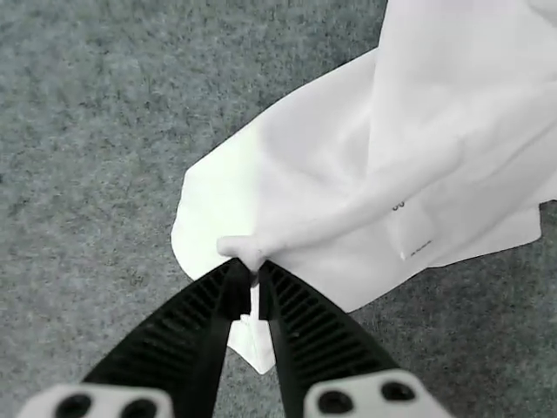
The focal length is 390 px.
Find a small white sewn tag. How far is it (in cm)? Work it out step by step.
Pixel: (412, 231)
Edge pixels: (392, 240), (426, 215)
Size in the image = √((426 - 392)² + (240 - 215)²) = 42 px
Real size ≈ 1.6 cm
Distance from the camera = focal length × real size / size in the image = 390 × 1.6 / 42 = 14.9 cm
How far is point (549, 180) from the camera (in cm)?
15.3
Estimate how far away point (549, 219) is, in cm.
17.5
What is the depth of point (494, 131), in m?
0.141
